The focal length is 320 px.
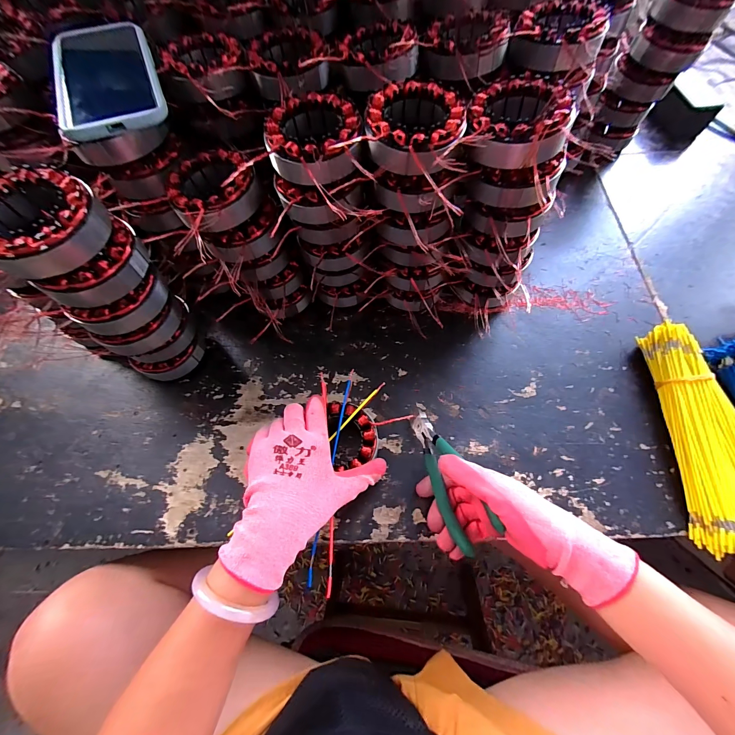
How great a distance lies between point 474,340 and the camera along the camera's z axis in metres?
0.433

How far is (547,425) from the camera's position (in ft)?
1.249

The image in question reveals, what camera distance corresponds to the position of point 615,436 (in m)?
0.371

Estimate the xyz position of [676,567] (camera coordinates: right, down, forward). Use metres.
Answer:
(0.746, 0.482, 0.771)

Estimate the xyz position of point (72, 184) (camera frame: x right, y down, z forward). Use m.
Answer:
(-0.225, -0.140, 0.243)

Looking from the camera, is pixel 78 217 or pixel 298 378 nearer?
pixel 78 217

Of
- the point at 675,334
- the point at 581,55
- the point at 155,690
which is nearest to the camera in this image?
the point at 155,690

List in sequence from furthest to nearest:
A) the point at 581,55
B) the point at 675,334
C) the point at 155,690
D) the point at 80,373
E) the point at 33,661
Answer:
the point at 80,373, the point at 675,334, the point at 581,55, the point at 33,661, the point at 155,690

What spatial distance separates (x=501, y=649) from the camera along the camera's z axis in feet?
2.369

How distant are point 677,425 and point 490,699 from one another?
38.5 centimetres

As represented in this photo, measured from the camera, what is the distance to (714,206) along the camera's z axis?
0.499 m

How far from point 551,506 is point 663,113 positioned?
724mm

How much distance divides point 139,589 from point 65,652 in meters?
0.063

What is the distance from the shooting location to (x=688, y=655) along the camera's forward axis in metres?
0.208

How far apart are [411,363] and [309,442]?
0.186 m

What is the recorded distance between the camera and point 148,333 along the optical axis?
32.8cm

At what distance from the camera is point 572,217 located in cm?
51.2

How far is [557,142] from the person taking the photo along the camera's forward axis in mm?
264

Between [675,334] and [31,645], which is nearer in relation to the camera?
[31,645]

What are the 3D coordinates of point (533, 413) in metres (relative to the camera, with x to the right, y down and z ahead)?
(0.202, 0.055, 0.388)

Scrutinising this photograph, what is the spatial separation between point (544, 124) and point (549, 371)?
26.7 centimetres

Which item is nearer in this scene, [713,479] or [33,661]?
[33,661]

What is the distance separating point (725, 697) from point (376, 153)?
455 millimetres
